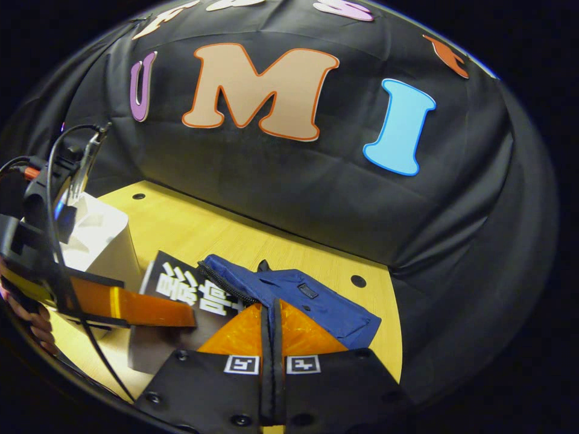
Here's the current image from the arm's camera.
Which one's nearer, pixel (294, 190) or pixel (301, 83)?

Pixel (301, 83).

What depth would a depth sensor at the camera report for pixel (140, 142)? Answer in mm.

Approximately 534 millimetres.

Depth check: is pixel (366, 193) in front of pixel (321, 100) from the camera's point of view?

No.

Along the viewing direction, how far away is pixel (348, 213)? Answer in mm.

Approximately 529 millimetres.

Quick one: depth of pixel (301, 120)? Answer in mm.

Approximately 418 millimetres.

